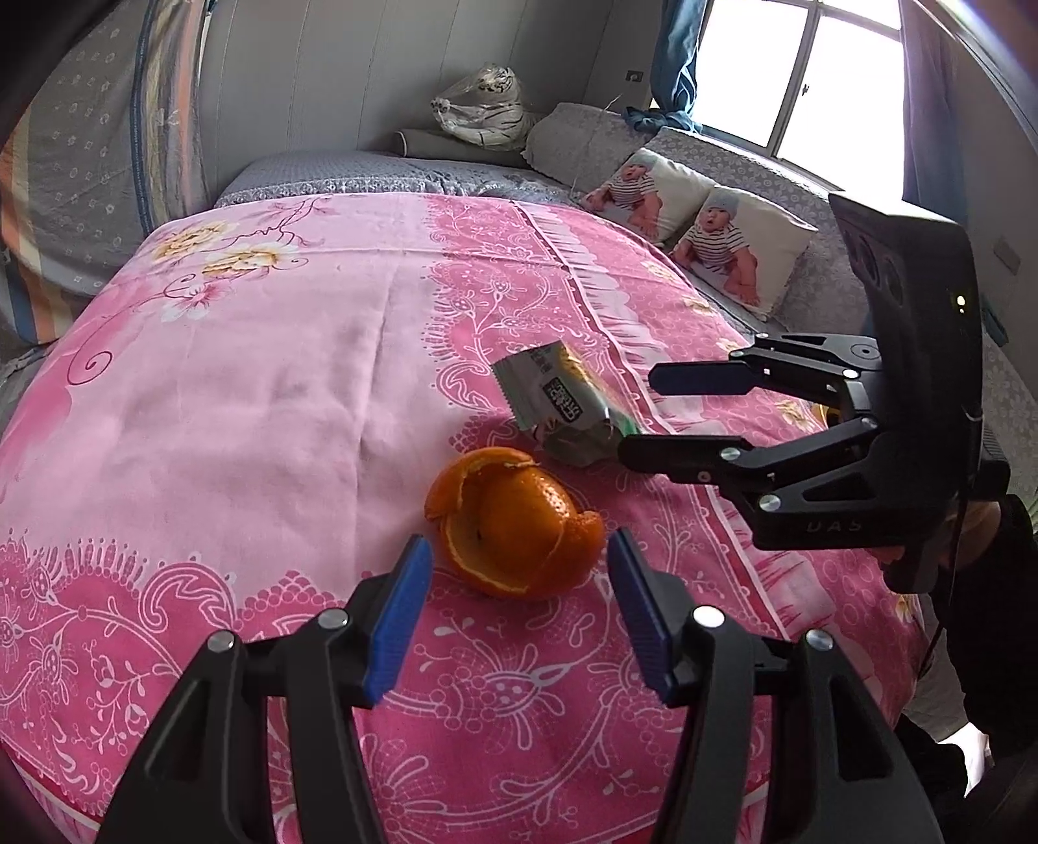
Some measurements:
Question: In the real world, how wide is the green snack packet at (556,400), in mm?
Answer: 38mm.

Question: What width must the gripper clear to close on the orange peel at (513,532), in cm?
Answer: 6.3cm.

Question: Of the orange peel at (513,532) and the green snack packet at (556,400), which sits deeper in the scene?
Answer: The green snack packet.

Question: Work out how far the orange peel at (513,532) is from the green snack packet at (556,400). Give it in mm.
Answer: 62mm.

